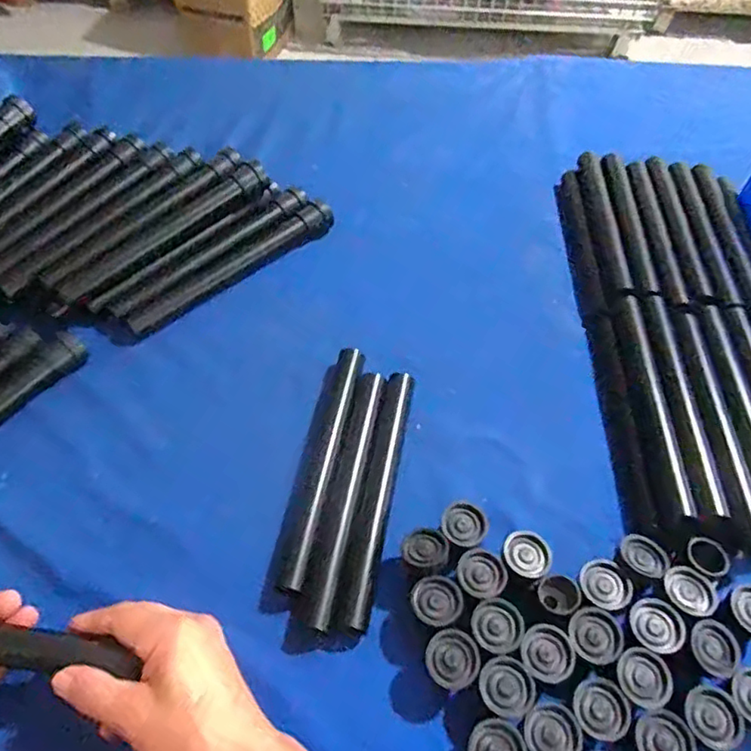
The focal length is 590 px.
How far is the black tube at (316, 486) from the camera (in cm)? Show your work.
Edge pixels: (349, 348), (282, 592)
Physical size ≈ 21.2 cm
Size in pixels = √((349 − 282)² + (592 − 348)²) = 253 px
Distance = focal length × physical size / size in pixels = 590 × 21.2 / 253 = 49.4 cm
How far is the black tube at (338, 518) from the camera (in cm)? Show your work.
Edge pixels: (369, 373), (311, 629)
Physical size ≈ 21.6 cm
Size in pixels = √((369 − 311)² + (629 − 373)²) = 262 px
Distance = focal length × physical size / size in pixels = 590 × 21.6 / 262 = 48.6 cm
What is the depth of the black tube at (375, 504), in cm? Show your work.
Edge pixels: (398, 374), (350, 632)
Physical size ≈ 21.6 cm
Size in pixels = √((398 − 350)² + (632 − 374)²) = 262 px
Distance = focal length × physical size / size in pixels = 590 × 21.6 / 262 = 48.6 cm
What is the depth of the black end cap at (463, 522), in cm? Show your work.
Edge pixels: (439, 525), (488, 525)
Physical size ≈ 3.8 cm
Size in pixels = 488 − 439 = 49 px
Distance = focal length × physical size / size in pixels = 590 × 3.8 / 49 = 45.8 cm
